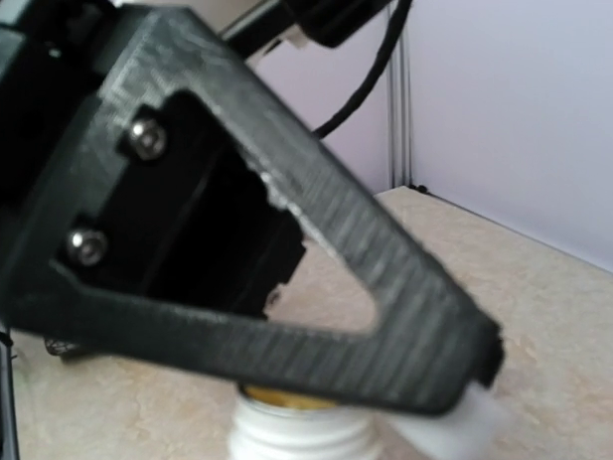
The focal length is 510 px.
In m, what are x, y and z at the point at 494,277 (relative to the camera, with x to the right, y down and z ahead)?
(0.244, 0.062, 0.634)

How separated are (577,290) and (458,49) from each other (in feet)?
1.408

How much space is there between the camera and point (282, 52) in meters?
0.790

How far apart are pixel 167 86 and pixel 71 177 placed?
0.86 inches

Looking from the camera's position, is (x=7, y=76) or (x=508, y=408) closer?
(x=7, y=76)

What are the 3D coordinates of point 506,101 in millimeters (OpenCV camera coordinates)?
(305, -196, 733)

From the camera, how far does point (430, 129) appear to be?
901mm

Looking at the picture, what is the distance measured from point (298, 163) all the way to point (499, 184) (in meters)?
0.788

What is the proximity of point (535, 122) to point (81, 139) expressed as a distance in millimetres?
735

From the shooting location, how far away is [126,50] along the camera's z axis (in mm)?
82

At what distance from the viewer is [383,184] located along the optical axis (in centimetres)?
100.2

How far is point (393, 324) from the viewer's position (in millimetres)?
67

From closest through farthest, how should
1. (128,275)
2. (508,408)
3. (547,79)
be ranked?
(128,275) < (508,408) < (547,79)

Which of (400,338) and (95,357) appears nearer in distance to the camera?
(400,338)

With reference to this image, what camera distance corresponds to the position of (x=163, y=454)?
1.365 ft

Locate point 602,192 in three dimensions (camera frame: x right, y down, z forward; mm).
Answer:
(402, -51, 631)

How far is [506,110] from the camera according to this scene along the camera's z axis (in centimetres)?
73.8

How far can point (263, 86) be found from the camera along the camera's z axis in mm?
78

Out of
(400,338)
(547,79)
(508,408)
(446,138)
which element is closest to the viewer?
(400,338)

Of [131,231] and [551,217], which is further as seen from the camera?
[551,217]

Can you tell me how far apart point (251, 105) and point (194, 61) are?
13mm

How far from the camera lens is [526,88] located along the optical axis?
2.277 ft

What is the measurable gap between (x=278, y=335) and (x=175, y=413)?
0.441 m
